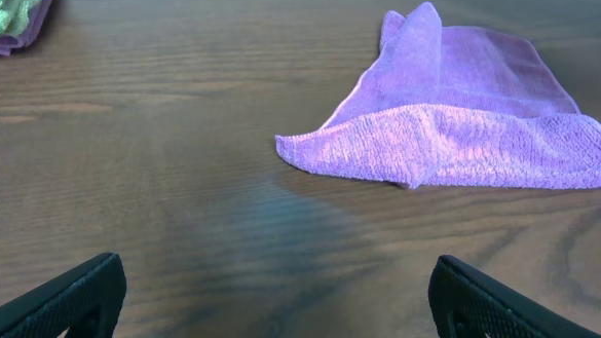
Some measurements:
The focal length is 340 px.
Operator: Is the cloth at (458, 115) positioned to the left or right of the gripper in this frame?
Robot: My answer: right.
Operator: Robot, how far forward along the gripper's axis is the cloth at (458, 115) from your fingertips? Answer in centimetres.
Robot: Close to 16 centimetres.
